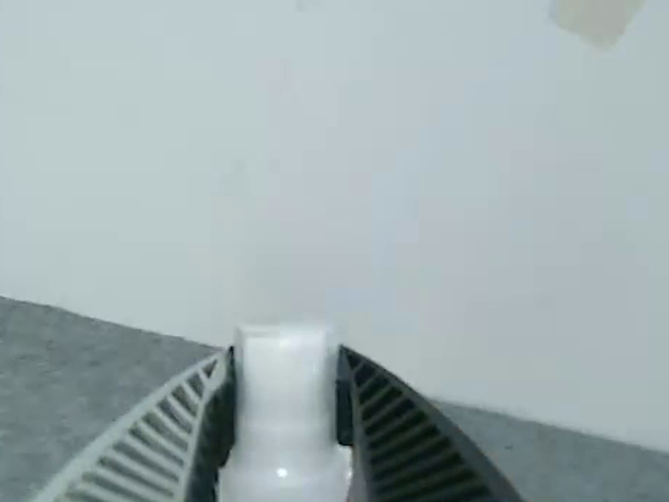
The depth at point (561, 420) is 62.6 cm.
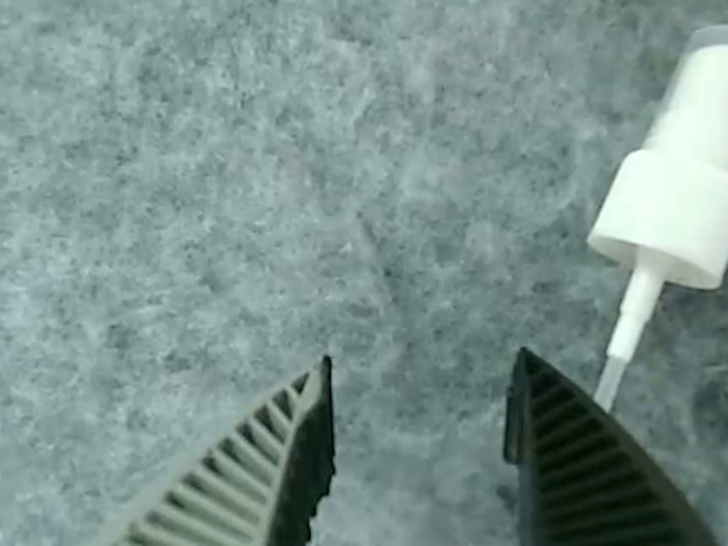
The depth at point (722, 159) is 11.4 cm.
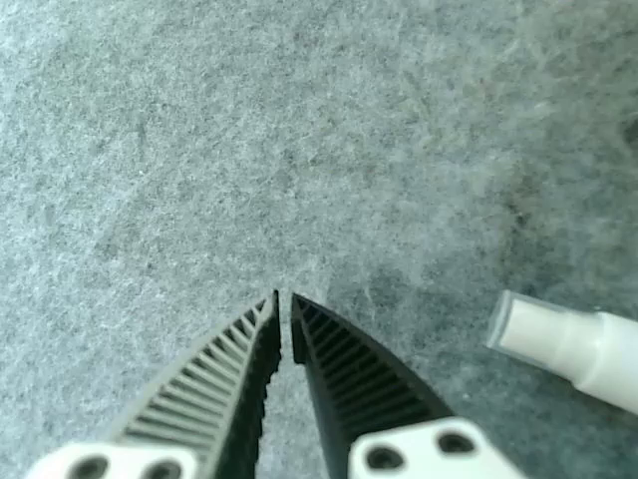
The depth at point (8, 460) is 19.2 cm.
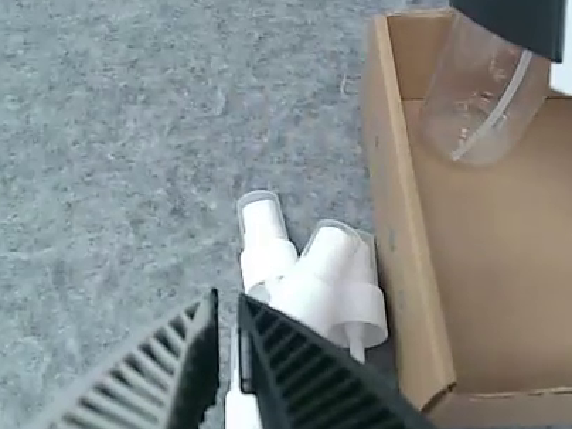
The depth at point (190, 78) is 33.9 cm.
